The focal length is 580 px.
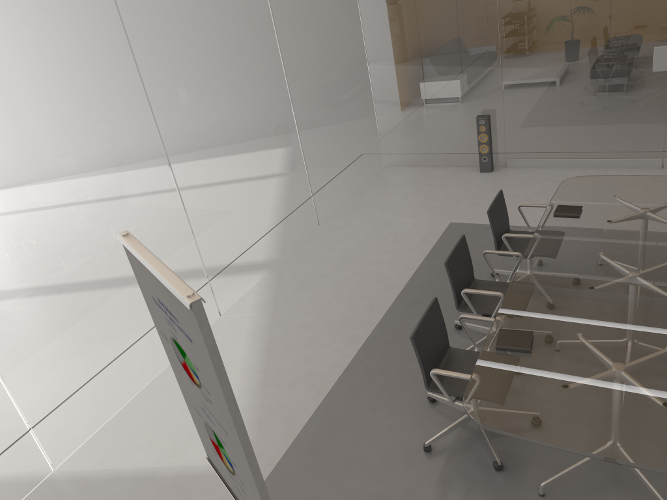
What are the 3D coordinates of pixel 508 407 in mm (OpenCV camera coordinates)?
(837, 756, 2763)

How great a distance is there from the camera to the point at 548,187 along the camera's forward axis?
21.4 ft

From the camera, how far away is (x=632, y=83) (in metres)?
6.15

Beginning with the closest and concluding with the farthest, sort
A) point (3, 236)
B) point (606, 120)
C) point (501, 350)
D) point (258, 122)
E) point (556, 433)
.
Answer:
point (556, 433) → point (501, 350) → point (3, 236) → point (258, 122) → point (606, 120)

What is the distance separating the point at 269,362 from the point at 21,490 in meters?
1.88

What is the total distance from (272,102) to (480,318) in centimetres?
334

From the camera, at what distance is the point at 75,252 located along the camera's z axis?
4.02m

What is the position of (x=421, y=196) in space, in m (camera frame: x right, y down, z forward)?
(1.06, -0.64, 6.97)

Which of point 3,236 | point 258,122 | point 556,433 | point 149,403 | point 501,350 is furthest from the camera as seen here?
point 258,122

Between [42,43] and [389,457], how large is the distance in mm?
3419

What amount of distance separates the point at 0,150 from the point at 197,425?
91.7 inches

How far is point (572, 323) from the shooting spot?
3226mm

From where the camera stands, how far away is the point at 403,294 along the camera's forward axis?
5138 mm

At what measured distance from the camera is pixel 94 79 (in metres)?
4.05

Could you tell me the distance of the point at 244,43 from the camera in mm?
5396

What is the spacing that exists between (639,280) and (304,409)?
2.33m

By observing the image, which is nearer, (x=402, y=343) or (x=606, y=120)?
(x=402, y=343)

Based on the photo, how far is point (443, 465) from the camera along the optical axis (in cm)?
342

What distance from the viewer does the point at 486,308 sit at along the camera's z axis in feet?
13.1

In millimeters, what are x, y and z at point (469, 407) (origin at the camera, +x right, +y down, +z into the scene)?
(664, 768, 2810)

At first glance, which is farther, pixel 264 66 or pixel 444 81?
pixel 444 81

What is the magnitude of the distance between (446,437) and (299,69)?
4180 mm

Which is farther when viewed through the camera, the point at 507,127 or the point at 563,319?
the point at 507,127
